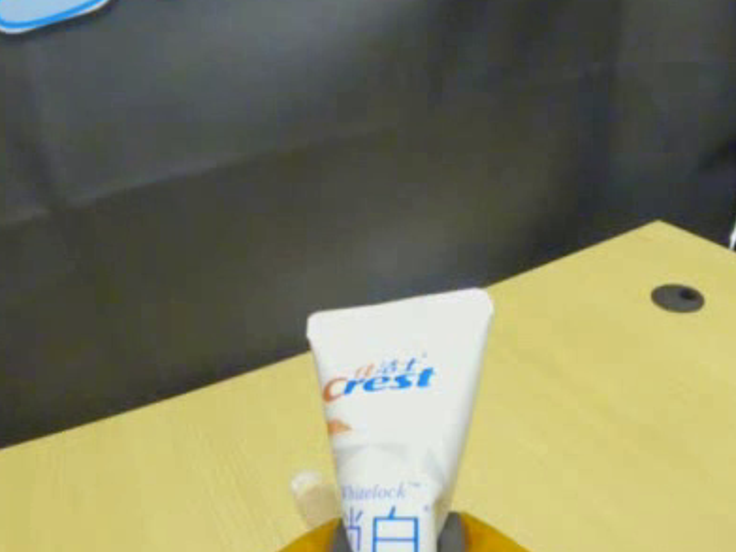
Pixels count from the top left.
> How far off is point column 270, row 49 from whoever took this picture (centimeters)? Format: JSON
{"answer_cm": 53.6}
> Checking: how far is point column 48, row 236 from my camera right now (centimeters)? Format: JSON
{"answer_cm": 51.5}
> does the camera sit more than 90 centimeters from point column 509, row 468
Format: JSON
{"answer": false}
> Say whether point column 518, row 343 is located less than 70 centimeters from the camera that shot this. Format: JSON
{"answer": true}
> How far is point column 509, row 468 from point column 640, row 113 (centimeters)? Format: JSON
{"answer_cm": 59.2}
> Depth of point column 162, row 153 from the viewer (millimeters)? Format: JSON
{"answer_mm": 533}
